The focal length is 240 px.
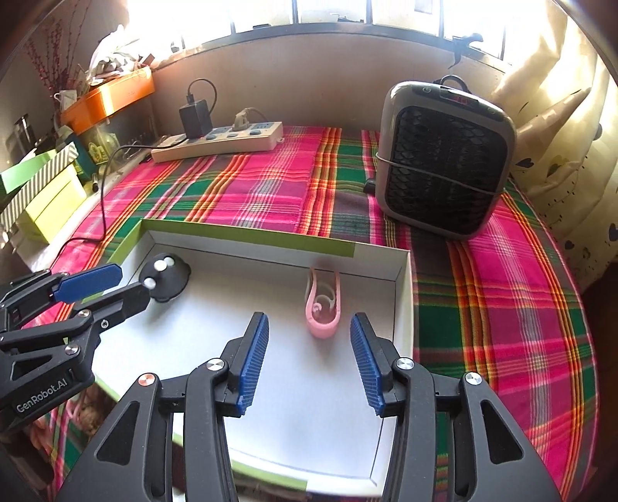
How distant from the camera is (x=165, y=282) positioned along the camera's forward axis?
0.163m

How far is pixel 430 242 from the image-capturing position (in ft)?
0.656

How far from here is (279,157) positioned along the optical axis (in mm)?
318

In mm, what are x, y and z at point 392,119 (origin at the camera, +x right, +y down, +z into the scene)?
(65, -107, 152)

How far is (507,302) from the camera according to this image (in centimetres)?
15.2

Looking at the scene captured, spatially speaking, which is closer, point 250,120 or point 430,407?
point 430,407

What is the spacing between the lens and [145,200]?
10.97 inches

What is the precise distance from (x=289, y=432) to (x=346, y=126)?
486 mm

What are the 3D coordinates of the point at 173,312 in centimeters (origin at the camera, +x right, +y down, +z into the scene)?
(-10.6, 4.2, 16.4)

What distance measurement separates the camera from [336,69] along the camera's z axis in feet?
1.116

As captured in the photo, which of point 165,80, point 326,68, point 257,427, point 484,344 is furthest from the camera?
point 165,80

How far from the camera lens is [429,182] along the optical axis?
16.7 centimetres

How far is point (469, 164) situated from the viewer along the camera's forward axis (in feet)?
0.458

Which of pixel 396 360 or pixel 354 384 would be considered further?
pixel 354 384

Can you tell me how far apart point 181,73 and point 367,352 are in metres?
0.636

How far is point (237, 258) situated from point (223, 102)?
439 mm

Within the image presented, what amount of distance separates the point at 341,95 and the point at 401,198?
32.4 centimetres
